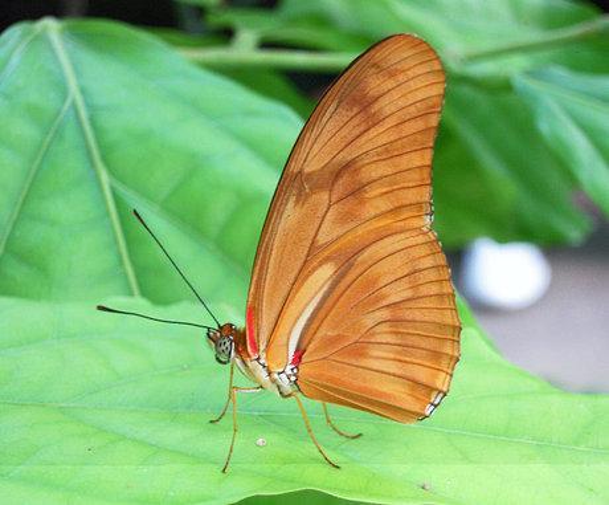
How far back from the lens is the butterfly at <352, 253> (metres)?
0.205 m

